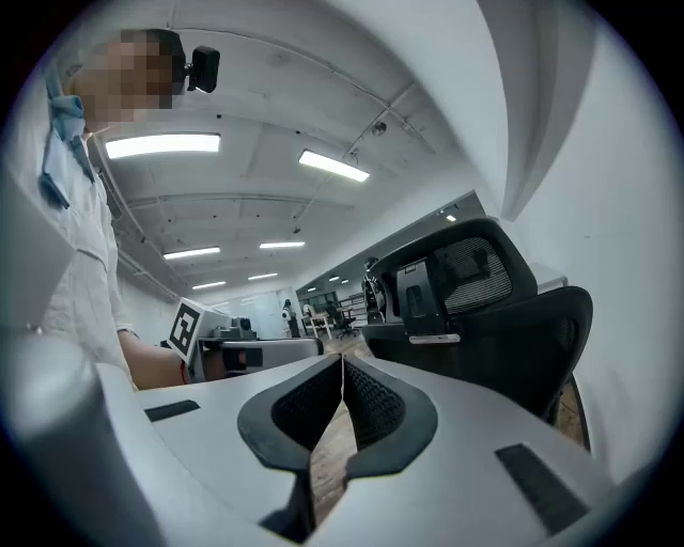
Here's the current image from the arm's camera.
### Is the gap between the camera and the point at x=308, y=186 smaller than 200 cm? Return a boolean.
False

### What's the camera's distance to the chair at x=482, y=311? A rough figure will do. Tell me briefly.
Somewhere near 19 cm.

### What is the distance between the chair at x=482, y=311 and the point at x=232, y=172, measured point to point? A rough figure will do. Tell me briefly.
About 345 cm, straight-line.

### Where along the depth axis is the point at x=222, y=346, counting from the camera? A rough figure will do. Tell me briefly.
I'd estimate 13 cm.

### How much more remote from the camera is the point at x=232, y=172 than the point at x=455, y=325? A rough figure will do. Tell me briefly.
201 cm farther.

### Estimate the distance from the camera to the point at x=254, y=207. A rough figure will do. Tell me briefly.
Around 340 cm.

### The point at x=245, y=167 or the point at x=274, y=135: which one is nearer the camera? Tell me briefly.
The point at x=274, y=135, it seems.

